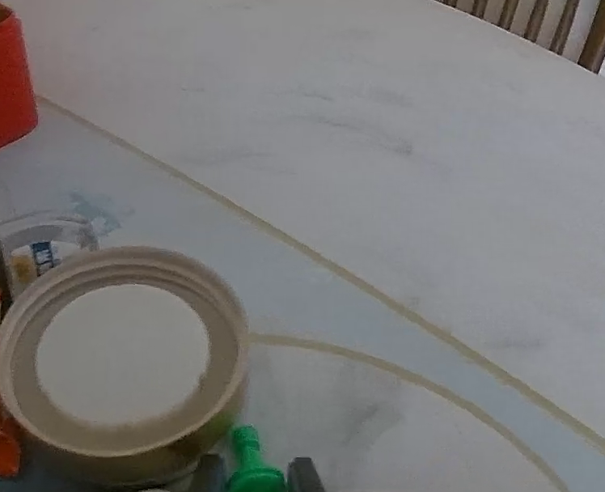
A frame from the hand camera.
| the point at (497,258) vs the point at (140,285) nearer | The point at (140,285). |
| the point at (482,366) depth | 20 cm. |
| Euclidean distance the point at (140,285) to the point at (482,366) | 12 cm. |
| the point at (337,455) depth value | 17 cm. |
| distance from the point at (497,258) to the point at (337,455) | 12 cm. |
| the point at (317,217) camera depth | 25 cm. |
